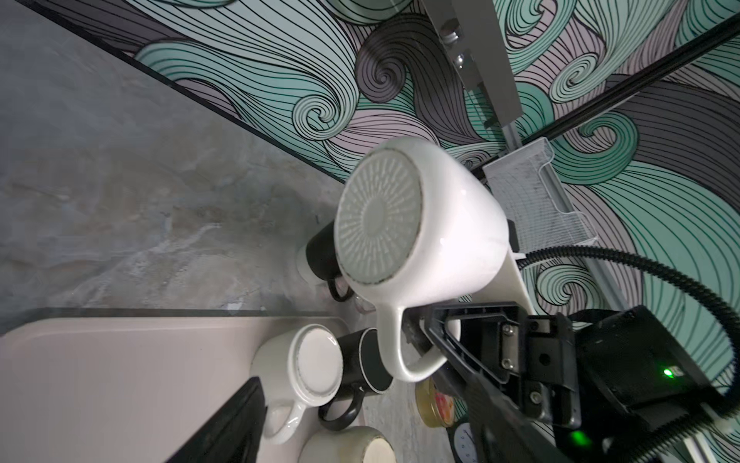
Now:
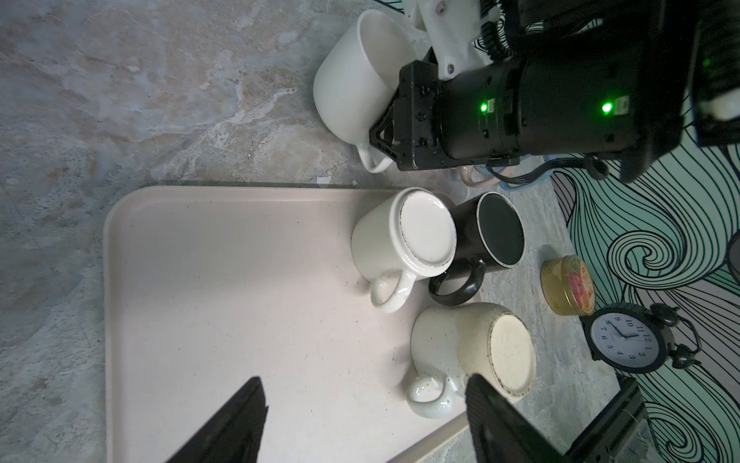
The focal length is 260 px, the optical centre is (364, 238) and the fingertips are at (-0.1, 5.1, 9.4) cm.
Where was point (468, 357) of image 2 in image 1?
out of view
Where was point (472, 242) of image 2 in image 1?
[355, 370]
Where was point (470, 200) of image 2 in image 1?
[358, 332]
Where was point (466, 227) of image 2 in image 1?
[352, 358]
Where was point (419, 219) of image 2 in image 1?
[314, 354]
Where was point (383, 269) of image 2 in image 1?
[278, 398]
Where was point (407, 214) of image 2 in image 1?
[304, 350]
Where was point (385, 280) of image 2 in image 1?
[279, 409]
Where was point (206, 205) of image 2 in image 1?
[103, 335]
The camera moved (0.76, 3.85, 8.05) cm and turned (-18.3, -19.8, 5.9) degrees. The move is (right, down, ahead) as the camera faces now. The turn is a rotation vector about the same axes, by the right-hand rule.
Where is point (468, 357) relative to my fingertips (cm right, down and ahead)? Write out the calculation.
Same point in image 1: out of view, so can't triangulate
Depth: about 22.9 cm
Right of the camera: about 9.2 cm
Down from the camera: about 9.8 cm
From the fingertips = (right, down, depth) - fingertips = (9.2, 9.8, 22.9) - (-0.1, 5.1, 9.4) = (9.3, 4.7, 13.5) cm
Between the fingers? no
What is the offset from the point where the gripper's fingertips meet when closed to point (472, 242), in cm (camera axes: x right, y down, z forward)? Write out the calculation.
Same point in image 1: (355, 370)
Lens distortion: small, but non-square pixels can throw off triangulation
Depth: about 26.2 cm
Right of the camera = (x - centre x) * depth / focal length = (472 - 364) * 26.2 / 260 = 10.9 cm
Down from the camera = (y - centre y) * depth / focal length = (242 - 238) * 26.2 / 260 = 0.4 cm
From the fingertips = (right, down, depth) - fingertips = (10.9, 0.4, 26.2) - (-0.1, 5.1, 9.4) = (11.0, -4.7, 16.8) cm
Between the fingers? no
